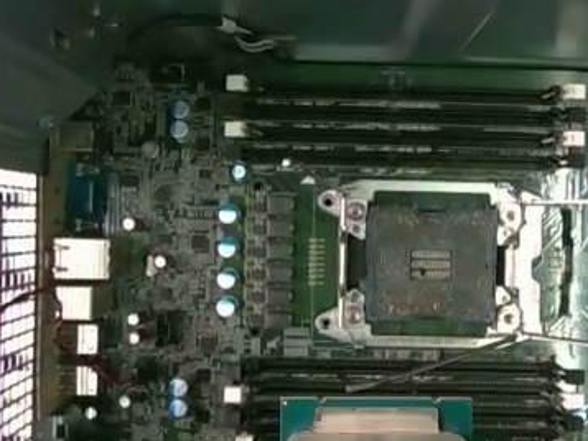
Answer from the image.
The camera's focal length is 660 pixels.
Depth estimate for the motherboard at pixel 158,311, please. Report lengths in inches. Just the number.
11.9

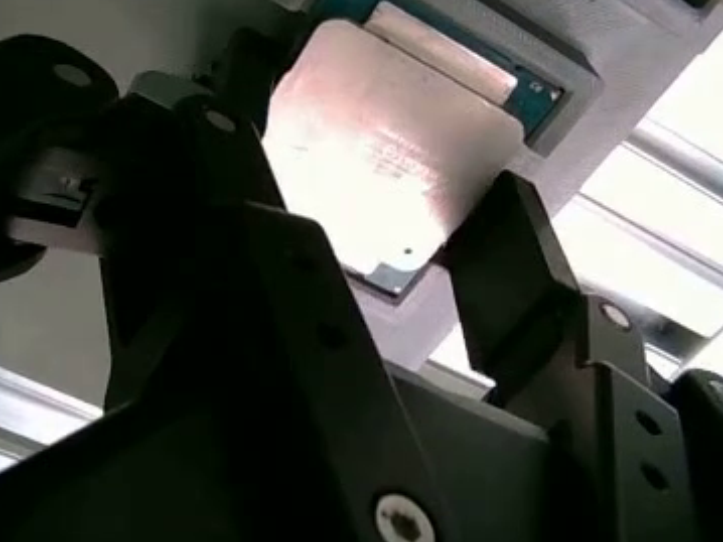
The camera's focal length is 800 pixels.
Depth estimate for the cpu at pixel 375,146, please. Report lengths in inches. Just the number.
5.7

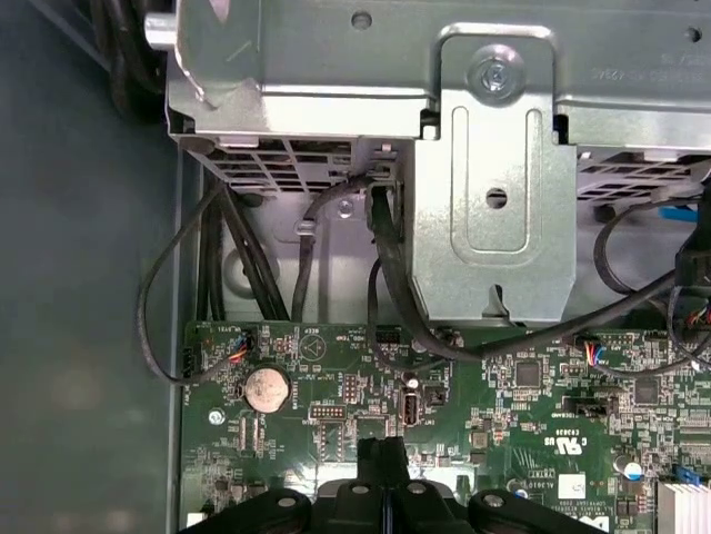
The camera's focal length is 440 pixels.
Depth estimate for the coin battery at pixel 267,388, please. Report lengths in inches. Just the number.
7.9

